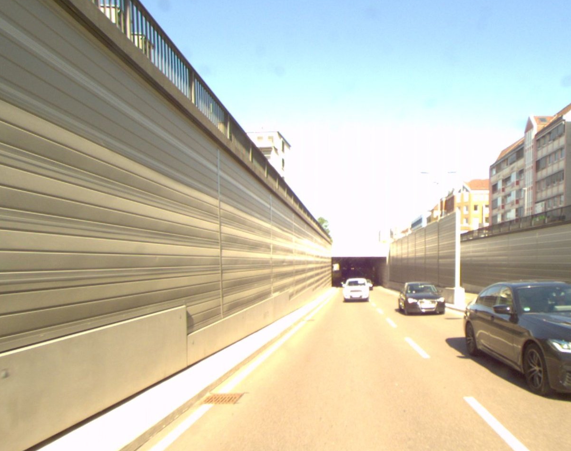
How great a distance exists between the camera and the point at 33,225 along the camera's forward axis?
13.7 feet

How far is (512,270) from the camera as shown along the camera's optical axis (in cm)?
3510

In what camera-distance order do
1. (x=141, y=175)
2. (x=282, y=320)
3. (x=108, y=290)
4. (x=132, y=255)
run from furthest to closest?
(x=282, y=320), (x=141, y=175), (x=132, y=255), (x=108, y=290)

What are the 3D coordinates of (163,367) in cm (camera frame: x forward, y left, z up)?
(631, 170, -206)

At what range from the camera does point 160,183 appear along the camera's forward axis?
6743 mm

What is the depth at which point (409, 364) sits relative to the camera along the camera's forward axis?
313 inches

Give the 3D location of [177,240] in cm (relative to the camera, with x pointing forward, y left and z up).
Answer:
(720, 163, -27)

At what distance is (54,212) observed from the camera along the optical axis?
4457 mm

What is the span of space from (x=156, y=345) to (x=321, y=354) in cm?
456

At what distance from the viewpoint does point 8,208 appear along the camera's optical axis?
392 cm

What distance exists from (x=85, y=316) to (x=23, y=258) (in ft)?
3.23

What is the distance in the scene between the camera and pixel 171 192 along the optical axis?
7.17 meters

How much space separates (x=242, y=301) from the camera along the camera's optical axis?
433 inches

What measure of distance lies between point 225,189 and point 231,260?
5.19 ft

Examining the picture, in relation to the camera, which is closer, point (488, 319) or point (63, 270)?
point (63, 270)

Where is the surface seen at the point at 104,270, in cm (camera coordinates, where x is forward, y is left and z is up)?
(517, 196, -54)

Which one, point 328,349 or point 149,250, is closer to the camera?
point 149,250

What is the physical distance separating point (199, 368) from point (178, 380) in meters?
0.79

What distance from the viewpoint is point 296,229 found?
21982mm

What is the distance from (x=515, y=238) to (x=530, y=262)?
13.0 ft

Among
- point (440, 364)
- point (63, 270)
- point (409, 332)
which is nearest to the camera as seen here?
point (63, 270)

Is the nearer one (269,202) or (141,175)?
(141,175)

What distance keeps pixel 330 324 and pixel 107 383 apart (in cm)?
1202
